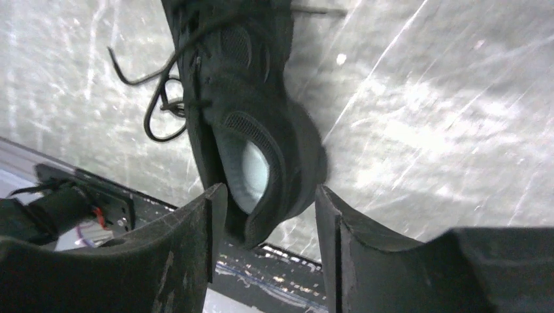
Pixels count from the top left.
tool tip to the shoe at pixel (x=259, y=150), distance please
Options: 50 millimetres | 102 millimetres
50 millimetres
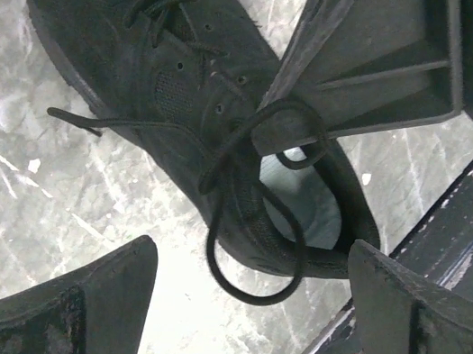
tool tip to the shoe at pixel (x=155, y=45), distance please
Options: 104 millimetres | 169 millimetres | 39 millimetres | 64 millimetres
104 millimetres
